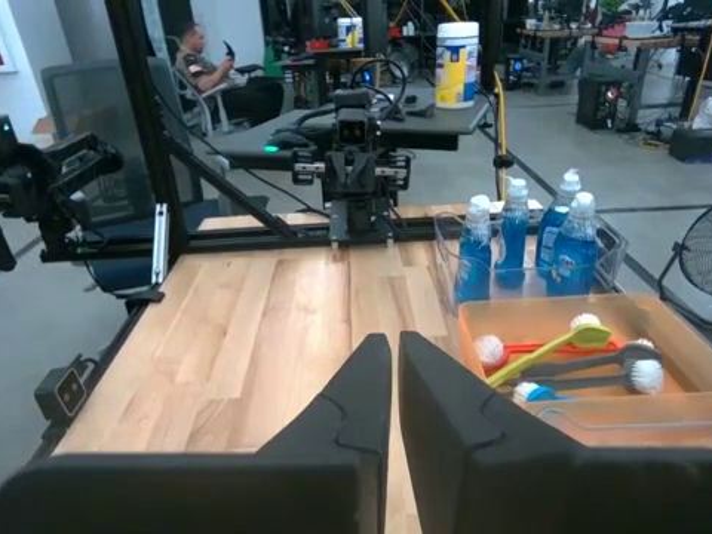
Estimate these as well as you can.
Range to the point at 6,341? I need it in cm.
The depth is 210.5cm.
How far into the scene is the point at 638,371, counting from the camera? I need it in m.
0.543m.
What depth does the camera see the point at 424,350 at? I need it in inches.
Somewhere near 3.6in.
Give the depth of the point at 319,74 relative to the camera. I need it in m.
Somewhere near 3.695m.
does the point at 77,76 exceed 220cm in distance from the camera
No
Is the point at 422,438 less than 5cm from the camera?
No
